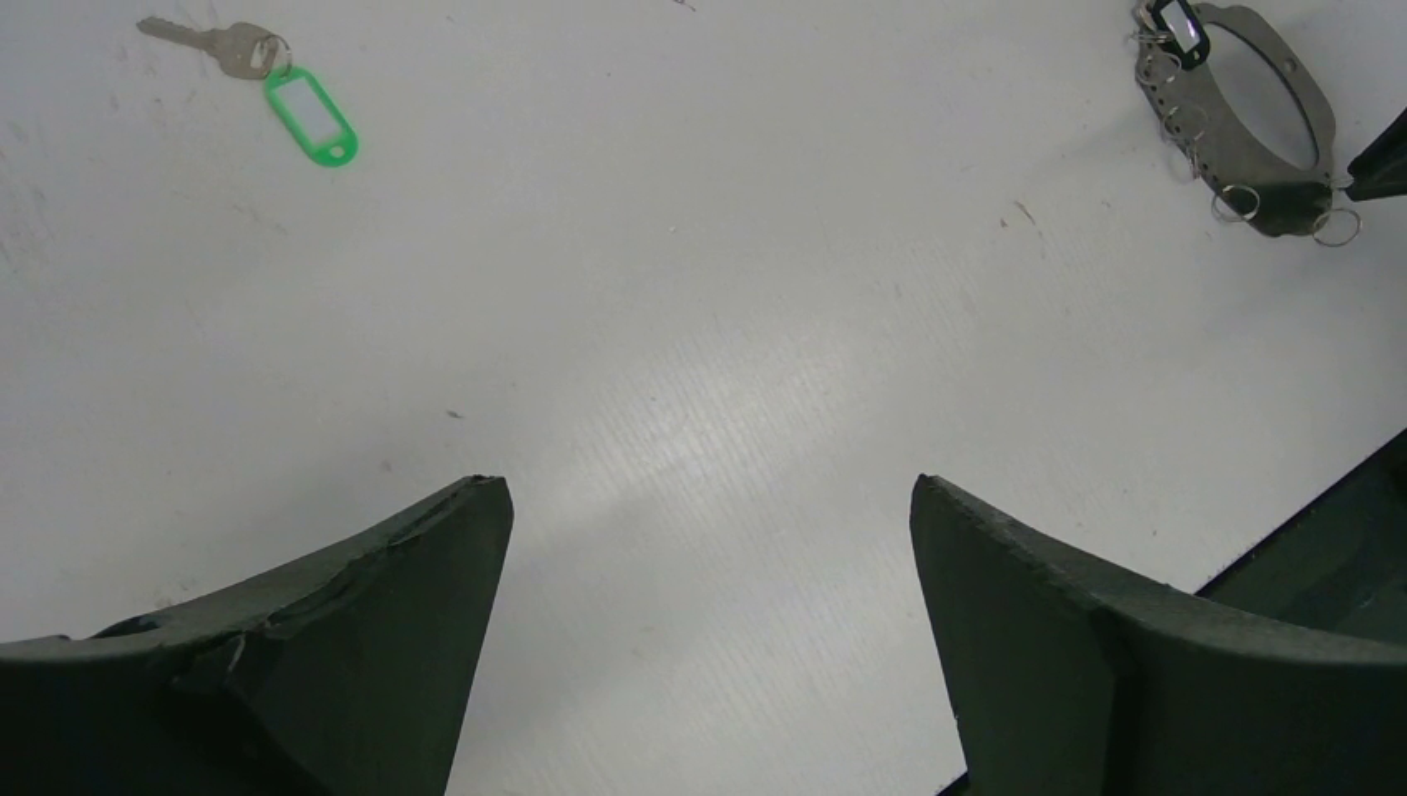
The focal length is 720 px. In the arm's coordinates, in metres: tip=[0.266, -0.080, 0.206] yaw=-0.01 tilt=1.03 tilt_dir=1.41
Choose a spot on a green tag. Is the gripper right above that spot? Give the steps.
Green tag: pixel (301, 100)
Going straight down, the gripper lands at: (614, 499)
Gap right in the image ≈ -0.144 m
Gap up in the image ≈ 0.176 m
Image right, in the arm's axes = (cos(yaw), sin(yaw)) = (cos(-0.01), sin(-0.01)) = (1.000, -0.010)
Image up, in the arm's axes = (-sin(yaw), cos(yaw)) = (0.010, 1.000)
Move = gap right × image right + gap up × image up = -0.144 × (1.000, -0.010) + 0.176 × (0.010, 1.000) = (-0.142, 0.177) m
Target = tip + move = (0.266, -0.080) + (-0.142, 0.177) = (0.124, 0.097) m
Distance to move = √((-0.142)² + 0.177²) = 0.227 m
Lined up (within 0.02 m)? 0.227 ≥ 0.02, so no
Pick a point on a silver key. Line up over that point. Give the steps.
Silver key: pixel (236, 42)
Going straight down, the gripper lands at: (614, 499)
Gap right in the image ≈ -0.172 m
Gap up in the image ≈ 0.200 m
Image right, in the arm's axes = (cos(yaw), sin(yaw)) = (cos(-0.01), sin(-0.01)) = (1.000, -0.010)
Image up, in the arm's axes = (-sin(yaw), cos(yaw)) = (0.010, 1.000)
Move = gap right × image right + gap up × image up = -0.172 × (1.000, -0.010) + 0.200 × (0.010, 1.000) = (-0.170, 0.202) m
Target = tip + move = (0.266, -0.080) + (-0.170, 0.202) = (0.096, 0.122) m
Distance to move = √((-0.170)² + 0.202²) = 0.264 m
Already lined up (within 0.02 m)? 0.264 ≥ 0.02, so no
